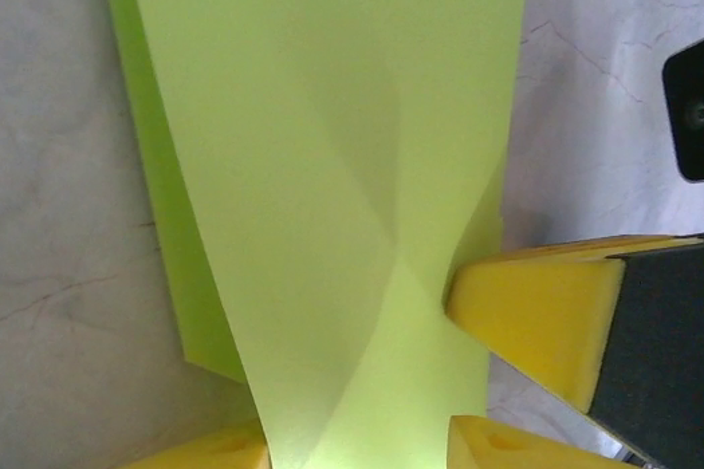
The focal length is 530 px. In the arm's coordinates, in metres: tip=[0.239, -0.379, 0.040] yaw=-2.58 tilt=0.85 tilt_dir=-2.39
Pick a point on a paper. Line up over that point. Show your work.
Paper: pixel (333, 56)
Spot straight below the gripper: (293, 401)
Error right in the image ~ 0.011 m
Error up in the image ~ 0.065 m
Image right, in the arm's axes = (cos(yaw), sin(yaw)) = (cos(-2.58), sin(-2.58)) = (-0.846, -0.533)
Image up, in the arm's axes = (-sin(yaw), cos(yaw)) = (0.533, -0.846)
Move = error right * image right + error up * image up = 0.011 * (-0.846, -0.533) + 0.065 * (0.533, -0.846) = (0.025, -0.061) m
New position = tip + move = (0.239, -0.379) + (0.025, -0.061) = (0.264, -0.440) m
Length of the move = sqrt(0.025**2 + (-0.061)**2) = 0.066 m
Lined up before the move (within 0.02 m)? 0.066 >= 0.02, so no
